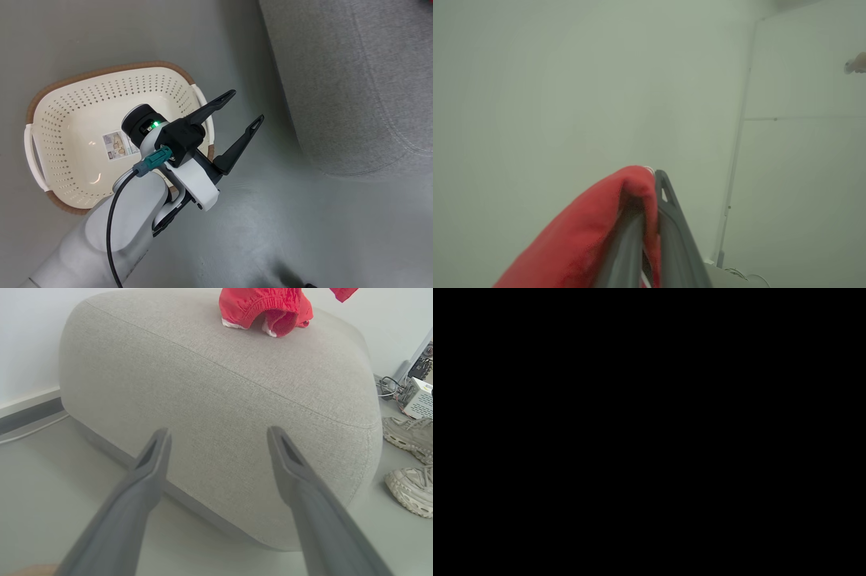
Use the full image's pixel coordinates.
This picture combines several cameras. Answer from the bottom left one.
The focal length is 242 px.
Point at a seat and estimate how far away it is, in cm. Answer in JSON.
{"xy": [213, 377], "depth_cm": 31.9}
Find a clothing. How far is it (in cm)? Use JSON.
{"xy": [265, 298], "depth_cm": 32.4}
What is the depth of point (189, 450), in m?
0.36
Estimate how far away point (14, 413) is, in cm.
53.0
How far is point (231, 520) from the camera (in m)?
0.37
